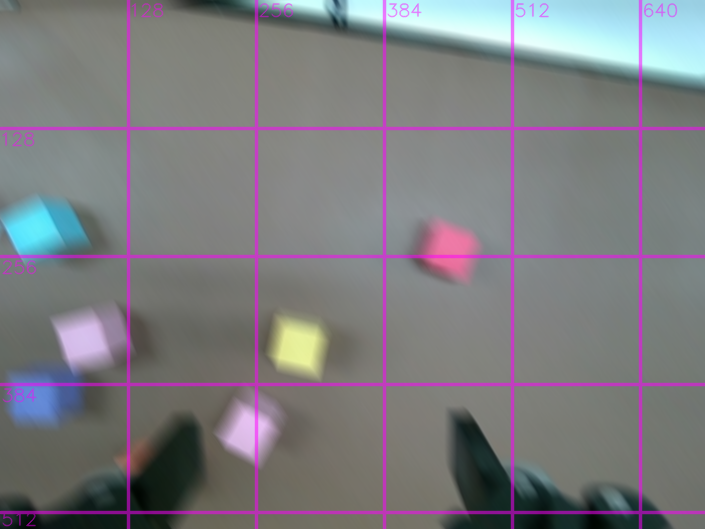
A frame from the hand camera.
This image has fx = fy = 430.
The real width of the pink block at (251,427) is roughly 5.8 cm.
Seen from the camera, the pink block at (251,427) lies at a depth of 57.4 cm.
